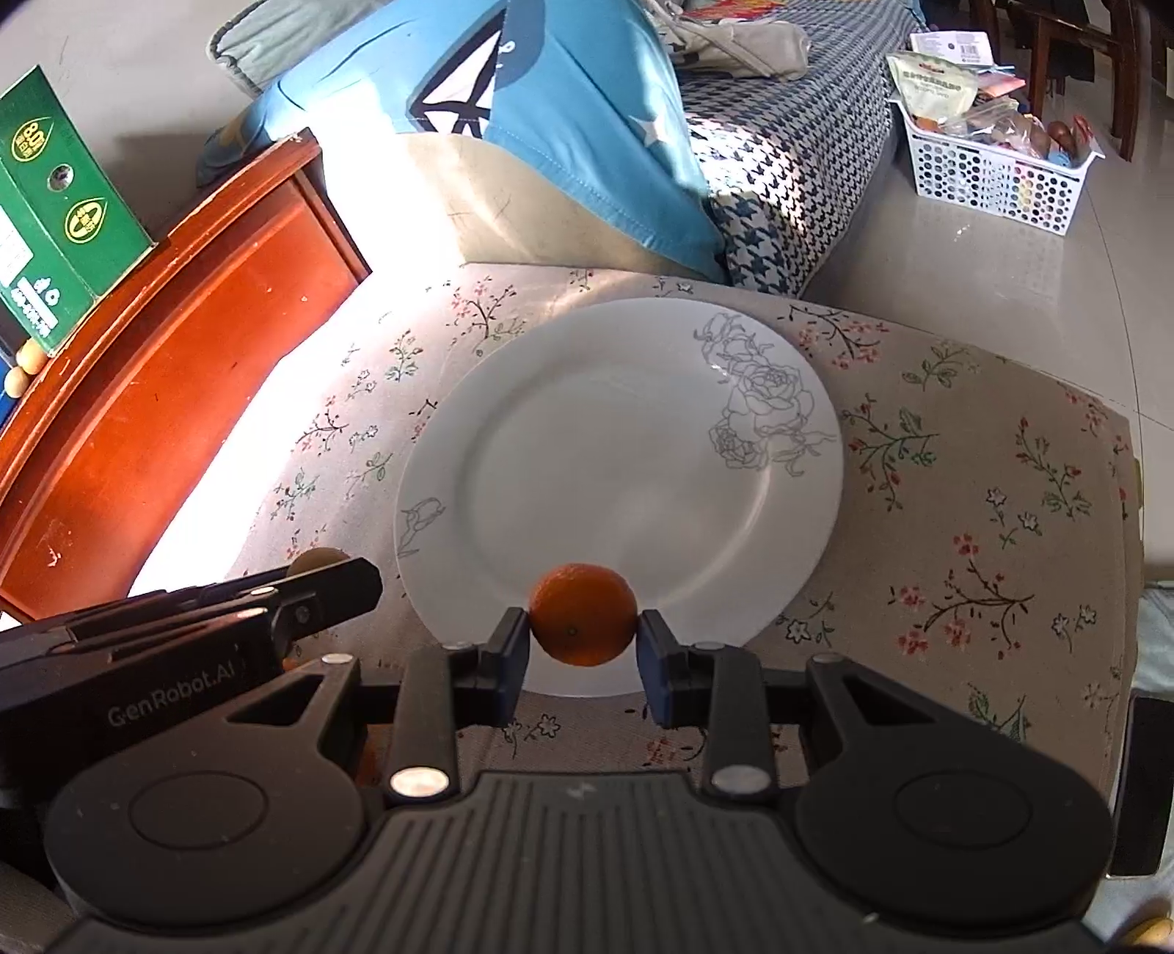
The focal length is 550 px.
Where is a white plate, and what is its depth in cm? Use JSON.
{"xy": [616, 470], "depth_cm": 24.2}
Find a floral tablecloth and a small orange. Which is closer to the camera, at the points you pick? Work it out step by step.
Floral tablecloth: pixel (976, 514), depth ≈ 17.9 cm
Small orange: pixel (582, 615), depth ≈ 13.9 cm
Depths: 13.9 < 17.9
Answer: small orange
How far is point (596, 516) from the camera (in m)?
0.23
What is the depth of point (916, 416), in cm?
20.8
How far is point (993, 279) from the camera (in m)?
0.68
